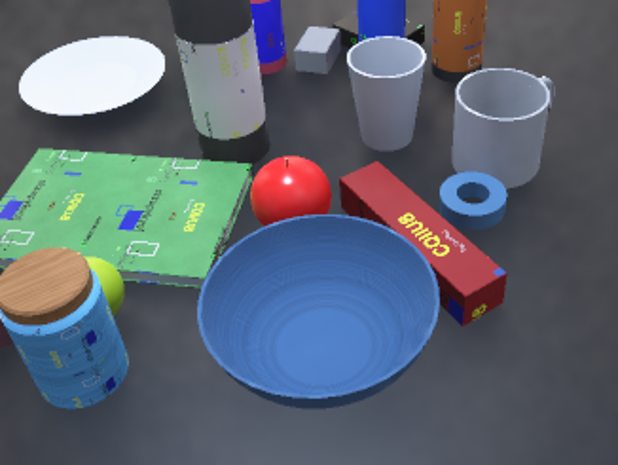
**hey which is further back, the bowl at (319, 310) or the surface at (133, 194)
Answer in JSON.**
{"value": "surface at (133, 194)"}

**Estimate how far from the lens the book at (118, 213) is. Answer in mm. Answer in JSON.**
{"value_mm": 775}

**Camera-wise, the surface at (309, 52) or the bottle at (215, 29), which is closer? Answer in JSON.**
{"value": "bottle at (215, 29)"}

**Estimate the distance from the camera to the surface at (190, 126). Answer in mm. Answer in JSON.**
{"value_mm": 898}

**With the surface at (522, 441) as zero, what's the depth of the surface at (391, 272) (mm)? Answer in JSON.**
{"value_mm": 86}

**How far from the bottle at (215, 29) is the bowl at (319, 310) (mm)? Answer in JSON.**
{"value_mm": 276}

**What distance separates the book at (118, 213) from the surface at (391, 272) (mm)? Answer in JSON.**
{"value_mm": 286}

**Give an estimate of the distance between the surface at (309, 52) and the surface at (603, 365). Answer in mm. Answer in JSON.**
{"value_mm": 516}

